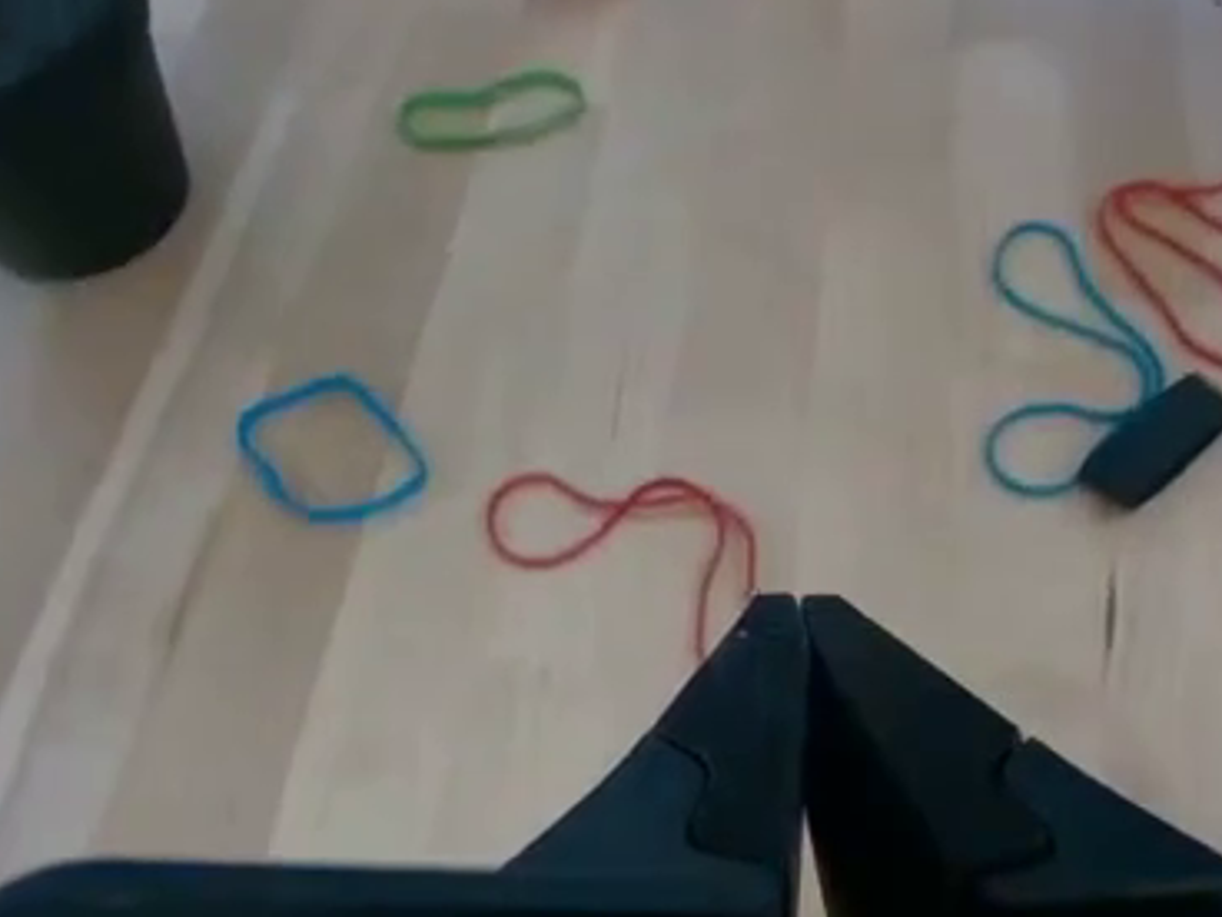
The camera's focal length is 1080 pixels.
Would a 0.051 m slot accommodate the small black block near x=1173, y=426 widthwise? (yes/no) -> yes
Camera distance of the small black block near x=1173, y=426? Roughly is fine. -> about 14 in
